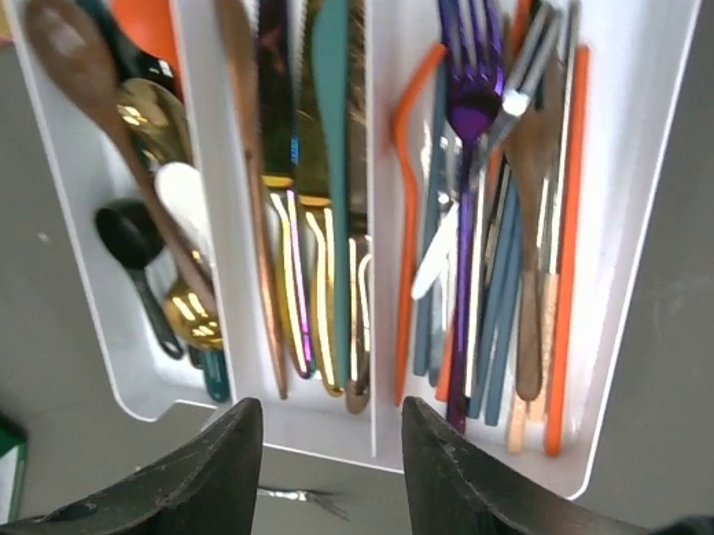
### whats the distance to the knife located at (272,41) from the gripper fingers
17.2 cm

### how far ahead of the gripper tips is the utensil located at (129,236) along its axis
13.9 cm

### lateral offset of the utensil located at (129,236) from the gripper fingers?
10.8 cm left

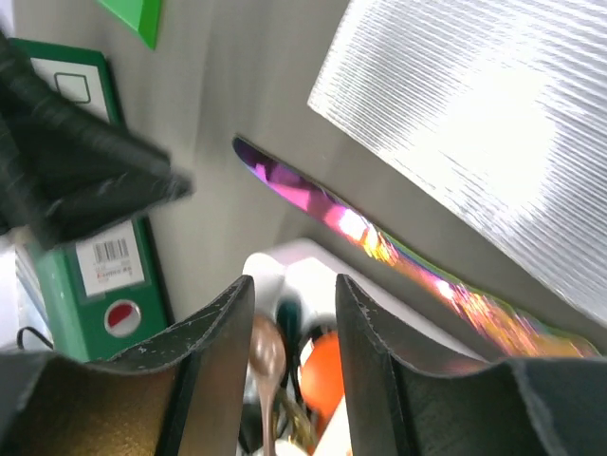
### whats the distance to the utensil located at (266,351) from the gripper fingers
8.9 cm

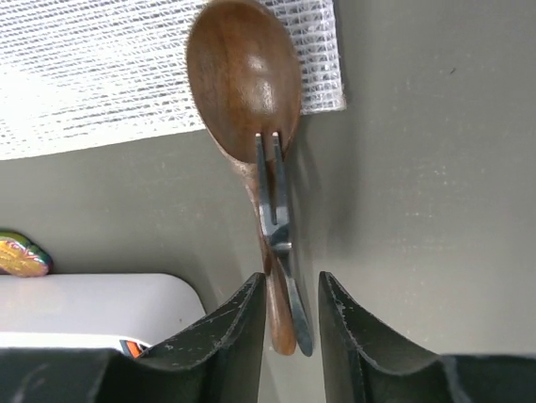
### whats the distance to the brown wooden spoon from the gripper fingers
8.3 cm

